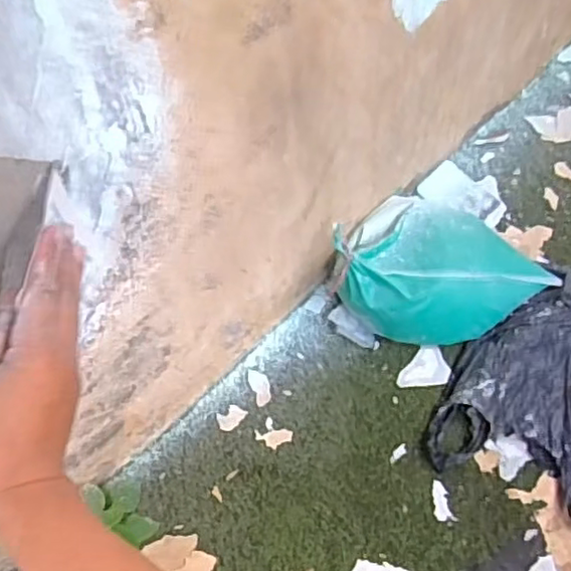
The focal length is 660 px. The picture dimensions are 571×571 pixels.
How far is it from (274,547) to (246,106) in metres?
0.491

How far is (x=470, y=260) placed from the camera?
867 mm

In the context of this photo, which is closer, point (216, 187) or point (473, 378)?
point (216, 187)

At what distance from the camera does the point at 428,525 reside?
769 millimetres

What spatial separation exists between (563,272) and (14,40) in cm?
78.6

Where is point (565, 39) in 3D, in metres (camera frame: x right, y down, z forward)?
(0.494, -0.431, 1.175)

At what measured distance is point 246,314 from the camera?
806 mm

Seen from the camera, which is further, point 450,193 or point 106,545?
point 450,193

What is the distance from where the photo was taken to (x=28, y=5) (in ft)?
1.228

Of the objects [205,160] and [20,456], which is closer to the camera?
[20,456]

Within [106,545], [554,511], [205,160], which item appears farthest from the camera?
[554,511]

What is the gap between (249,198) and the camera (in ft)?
2.158

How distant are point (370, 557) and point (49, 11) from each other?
2.106 ft

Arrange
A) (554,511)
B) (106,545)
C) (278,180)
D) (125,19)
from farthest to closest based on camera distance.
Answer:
(554,511)
(278,180)
(125,19)
(106,545)

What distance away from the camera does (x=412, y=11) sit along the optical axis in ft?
2.277

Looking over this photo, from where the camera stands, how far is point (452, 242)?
0.878 m

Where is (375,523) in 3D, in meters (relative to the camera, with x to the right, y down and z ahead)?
(0.107, 0.283, 0.771)

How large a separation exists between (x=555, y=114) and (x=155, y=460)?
854 millimetres

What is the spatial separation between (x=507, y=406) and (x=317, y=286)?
0.294m

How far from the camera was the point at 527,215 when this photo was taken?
1003mm

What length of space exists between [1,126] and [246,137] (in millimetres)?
242

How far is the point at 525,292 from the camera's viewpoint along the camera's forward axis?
0.892 meters

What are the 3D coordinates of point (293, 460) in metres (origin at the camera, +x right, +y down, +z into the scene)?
(0.009, 0.217, 0.803)
